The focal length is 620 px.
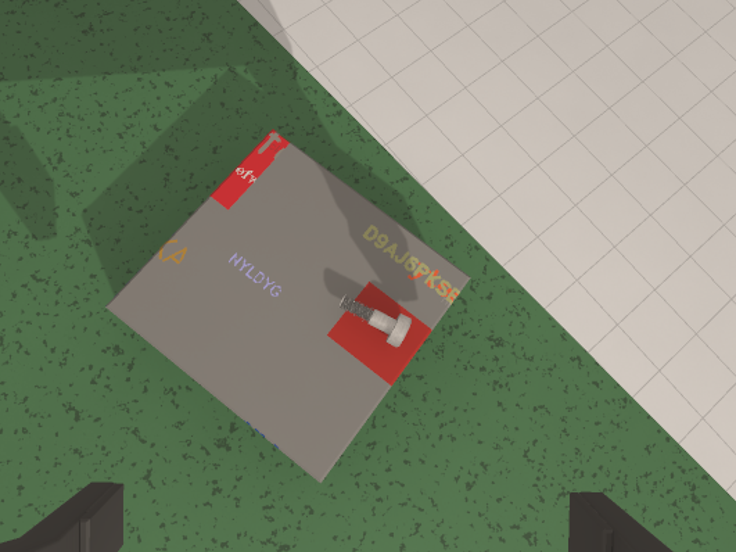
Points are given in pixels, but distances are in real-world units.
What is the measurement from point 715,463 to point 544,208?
105mm

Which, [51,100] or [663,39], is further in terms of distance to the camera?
[663,39]

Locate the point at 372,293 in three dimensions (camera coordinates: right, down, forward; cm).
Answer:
(0.1, 0.5, 19.1)

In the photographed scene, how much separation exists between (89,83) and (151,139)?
0.033 m

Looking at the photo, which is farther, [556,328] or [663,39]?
[663,39]

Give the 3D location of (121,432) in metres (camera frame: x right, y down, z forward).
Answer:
(-0.078, 0.049, 0.194)

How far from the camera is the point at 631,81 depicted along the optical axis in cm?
25.7

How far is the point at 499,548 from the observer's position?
20.0 cm

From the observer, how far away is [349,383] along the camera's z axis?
0.183m

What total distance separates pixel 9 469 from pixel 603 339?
0.661 ft

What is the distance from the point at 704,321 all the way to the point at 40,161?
247 millimetres

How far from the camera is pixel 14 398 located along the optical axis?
19.3 centimetres

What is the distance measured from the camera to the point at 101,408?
19.6 centimetres

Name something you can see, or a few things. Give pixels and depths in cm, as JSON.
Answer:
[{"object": "bolt", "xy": [380, 321], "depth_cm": 18.1}, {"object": "box", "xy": [283, 298], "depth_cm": 18.7}]

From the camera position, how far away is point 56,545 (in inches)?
4.21

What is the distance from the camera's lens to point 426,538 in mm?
198

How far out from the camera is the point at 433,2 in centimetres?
25.5
